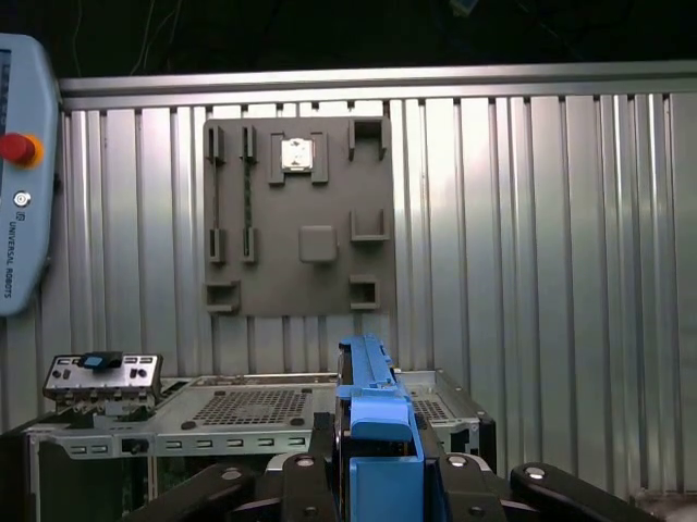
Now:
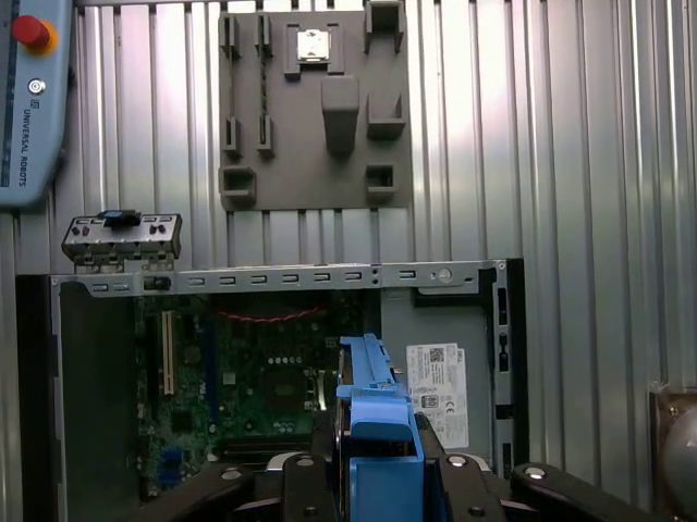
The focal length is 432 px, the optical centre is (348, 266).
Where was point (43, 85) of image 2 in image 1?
[28, 197]
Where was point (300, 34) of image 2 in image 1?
[284, 143]
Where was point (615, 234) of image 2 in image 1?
[596, 338]
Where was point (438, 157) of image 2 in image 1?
[421, 262]
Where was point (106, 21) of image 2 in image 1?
[92, 123]
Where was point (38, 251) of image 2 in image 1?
[25, 355]
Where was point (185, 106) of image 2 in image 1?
[170, 209]
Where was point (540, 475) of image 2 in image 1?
on the gripper
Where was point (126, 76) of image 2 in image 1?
[112, 180]
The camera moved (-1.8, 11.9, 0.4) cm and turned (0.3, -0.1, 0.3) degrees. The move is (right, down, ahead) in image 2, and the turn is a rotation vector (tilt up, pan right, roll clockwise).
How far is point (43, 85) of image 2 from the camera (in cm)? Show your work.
Same point in image 1: (28, 197)
Lens distortion: small
With the camera's turn undone = (28, 197) rotated by (-0.3, 0.1, -0.3) degrees = (29, 201)
Shift in y = 201 - 85 = 116 px
Pixels from centre = 201 - 266 = -65 px
Depth = (focal length * move down - pixels from centre * move ahead) / shift = (432 * 11.9 - (-65) * 0.4) / 116 = (5140.8 - (-26)) / 116 = 5166.8 / 116 = 44.5 cm
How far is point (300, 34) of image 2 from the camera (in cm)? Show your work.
Same point in image 1: (284, 143)
Lens distortion: small
With the camera's turn undone = (284, 143) rotated by (-0.3, 0.1, -0.3) degrees = (284, 146)
Shift in y = 146 - 34 = 112 px
Pixels from centre = 146 - 266 = -120 px
Depth = (focal length * move down - pixels from centre * move ahead) / shift = (432 * 11.9 - (-120) * 0.4) / 112 = (5140.8 - (-48)) / 112 = 5188.8 / 112 = 46.3 cm
